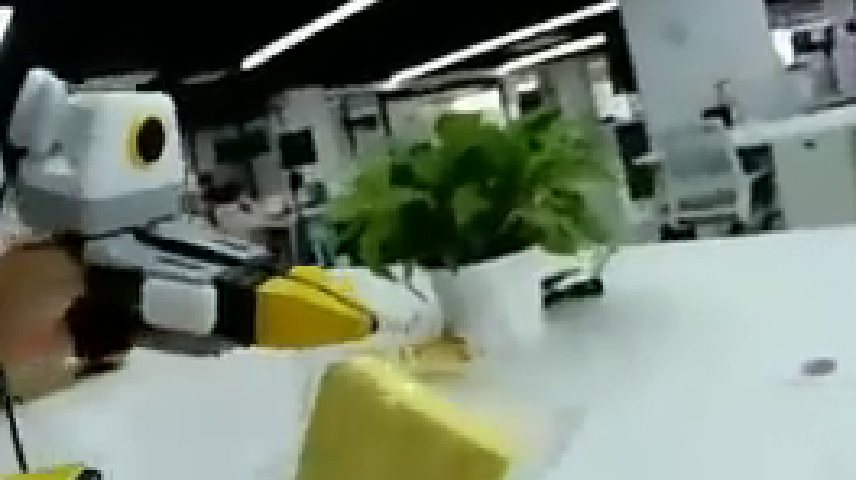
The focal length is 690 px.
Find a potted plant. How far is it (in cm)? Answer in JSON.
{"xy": [458, 205], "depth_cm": 78.2}
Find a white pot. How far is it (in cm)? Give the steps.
Pixel: (487, 300)
Edge pixels: (445, 317), (539, 294)
Size in pixels = √((539 − 445)² + (317 − 294)²) = 97 px
True size ≈ 12.8 cm
Distance = focal length × true size ÷ size in pixels = 690 × 12.8 ÷ 97 = 91.1 cm
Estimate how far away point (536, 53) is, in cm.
560.1
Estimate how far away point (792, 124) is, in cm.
320.3
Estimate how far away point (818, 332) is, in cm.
67.4
